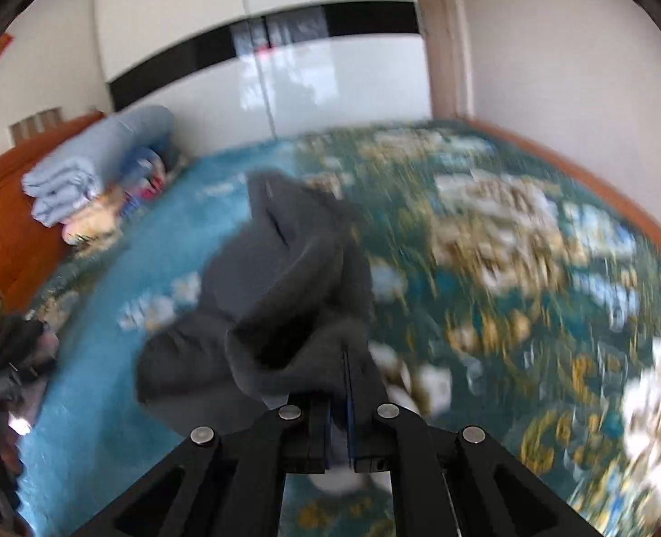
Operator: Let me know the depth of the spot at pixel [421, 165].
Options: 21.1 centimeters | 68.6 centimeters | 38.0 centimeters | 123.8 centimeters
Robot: 68.6 centimeters
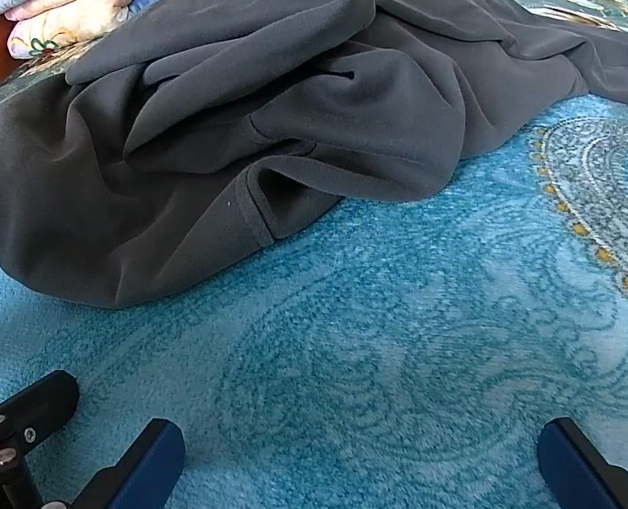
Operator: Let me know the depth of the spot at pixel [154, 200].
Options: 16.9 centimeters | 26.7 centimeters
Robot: 16.9 centimeters
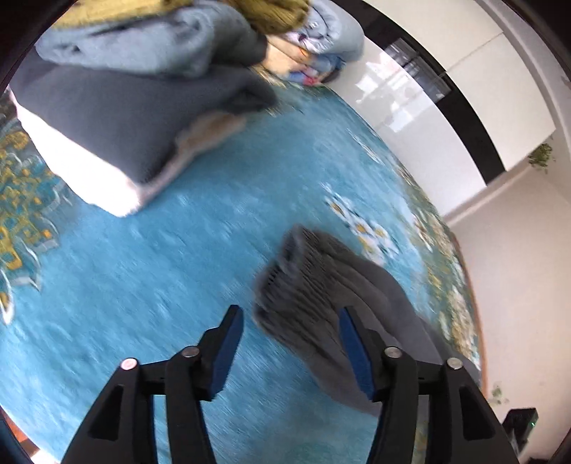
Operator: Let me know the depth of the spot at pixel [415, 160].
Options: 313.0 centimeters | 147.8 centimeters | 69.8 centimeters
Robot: 147.8 centimeters
